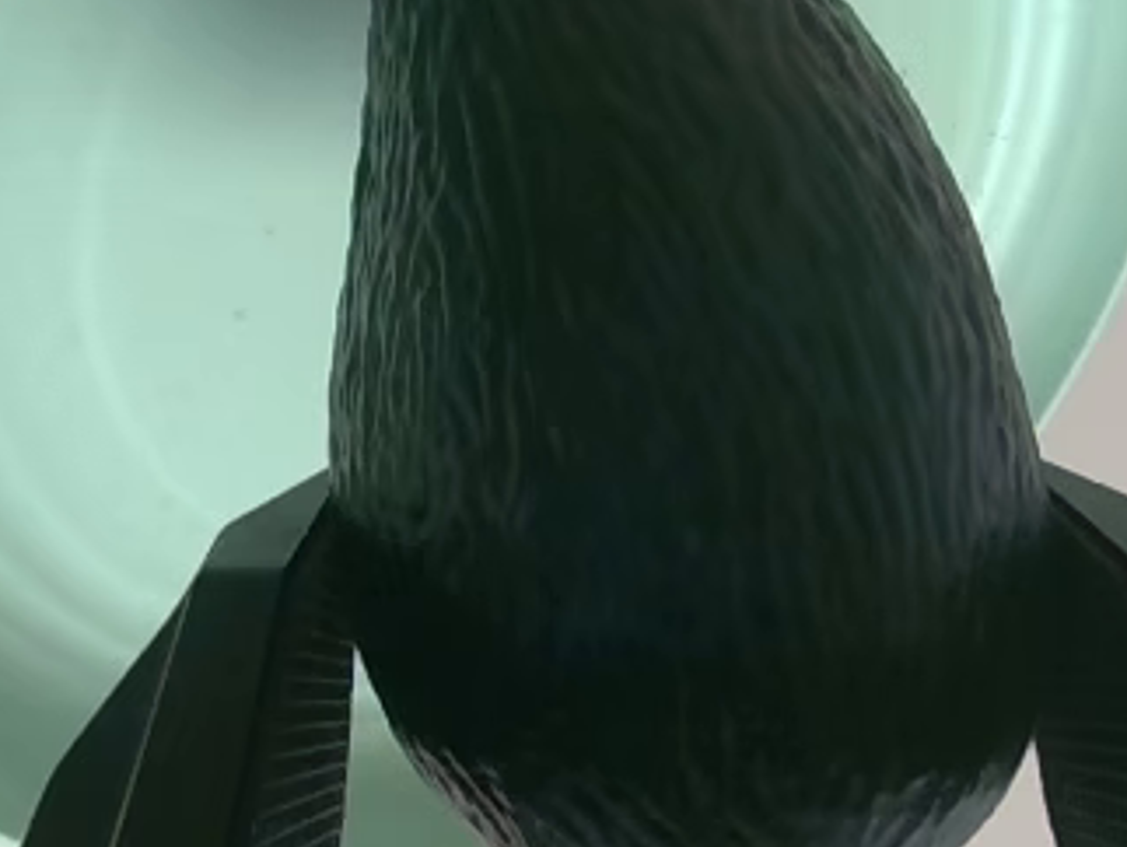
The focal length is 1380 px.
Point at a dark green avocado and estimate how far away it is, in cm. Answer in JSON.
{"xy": [687, 470], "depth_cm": 9.3}
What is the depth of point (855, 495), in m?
0.093
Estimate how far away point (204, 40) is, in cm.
14.8
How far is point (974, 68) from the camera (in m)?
0.199
